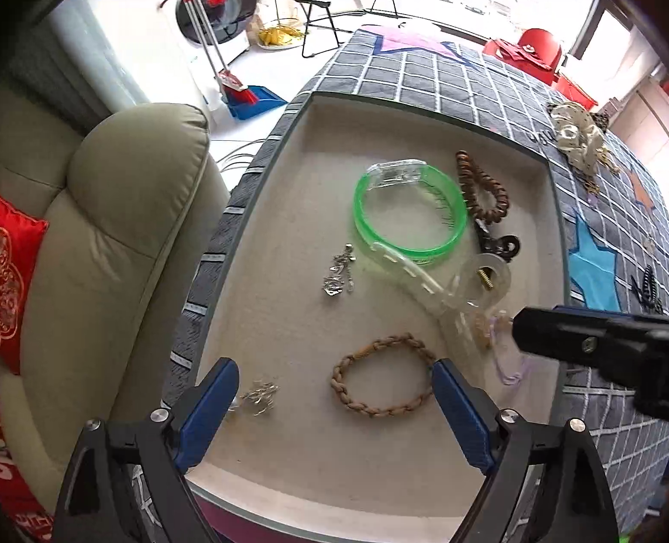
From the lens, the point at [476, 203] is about 6.6 inches away.
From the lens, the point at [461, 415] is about 2.9 inches away.
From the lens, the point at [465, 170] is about 6.5 inches away.
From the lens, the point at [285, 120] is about 8.7 inches away.
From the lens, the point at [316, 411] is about 5.5 inches away.
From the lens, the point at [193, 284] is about 7.0 inches away.
